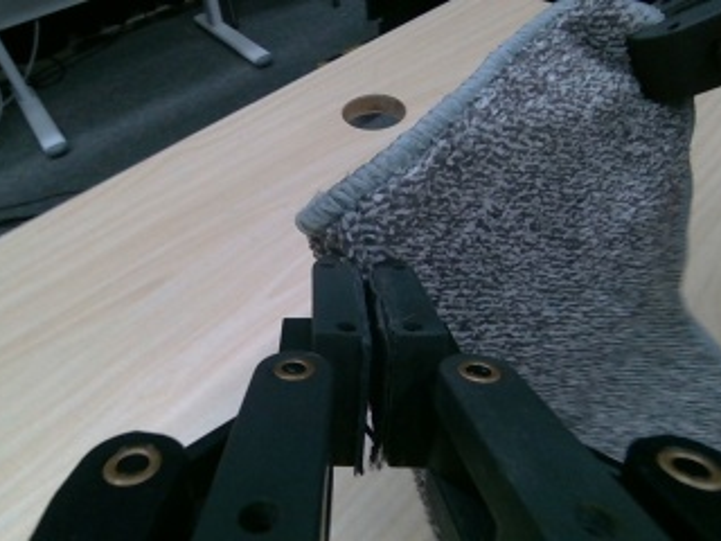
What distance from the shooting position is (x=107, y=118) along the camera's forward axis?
1536 mm

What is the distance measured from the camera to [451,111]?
0.425ft

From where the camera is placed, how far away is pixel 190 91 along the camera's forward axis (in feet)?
5.357

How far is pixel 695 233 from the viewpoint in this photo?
299mm

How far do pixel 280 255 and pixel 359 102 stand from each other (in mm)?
178

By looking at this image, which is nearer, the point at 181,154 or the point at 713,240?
the point at 713,240

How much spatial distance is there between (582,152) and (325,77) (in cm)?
32.4

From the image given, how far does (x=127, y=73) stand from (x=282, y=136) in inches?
66.58

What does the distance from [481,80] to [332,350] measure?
0.095 m

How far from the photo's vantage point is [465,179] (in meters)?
0.131

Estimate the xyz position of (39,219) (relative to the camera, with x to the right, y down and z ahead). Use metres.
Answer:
(-0.221, -0.035, 0.317)

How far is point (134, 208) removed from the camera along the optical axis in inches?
12.70

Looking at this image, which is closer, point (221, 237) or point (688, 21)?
point (688, 21)

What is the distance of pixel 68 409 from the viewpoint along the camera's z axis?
0.229 m

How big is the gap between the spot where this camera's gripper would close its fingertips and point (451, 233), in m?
0.029

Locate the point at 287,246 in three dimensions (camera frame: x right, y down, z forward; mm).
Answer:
(-45, -15, 297)

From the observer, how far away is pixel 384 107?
40.9cm

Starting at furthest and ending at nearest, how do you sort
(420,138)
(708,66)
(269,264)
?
(269,264) > (708,66) > (420,138)

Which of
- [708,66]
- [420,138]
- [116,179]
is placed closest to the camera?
[420,138]

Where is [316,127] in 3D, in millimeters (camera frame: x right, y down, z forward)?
(-35, -111, 377)

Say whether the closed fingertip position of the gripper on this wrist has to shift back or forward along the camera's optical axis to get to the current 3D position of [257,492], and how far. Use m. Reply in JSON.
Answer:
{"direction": "back", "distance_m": 0.064}

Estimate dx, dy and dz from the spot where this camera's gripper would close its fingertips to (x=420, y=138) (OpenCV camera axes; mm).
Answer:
(15, -40, 8)

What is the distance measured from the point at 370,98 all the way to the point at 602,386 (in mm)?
309

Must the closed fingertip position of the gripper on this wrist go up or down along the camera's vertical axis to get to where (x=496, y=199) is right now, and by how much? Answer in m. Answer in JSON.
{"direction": "up", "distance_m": 0.027}

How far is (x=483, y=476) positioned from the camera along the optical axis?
57mm

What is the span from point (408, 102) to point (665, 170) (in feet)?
0.874
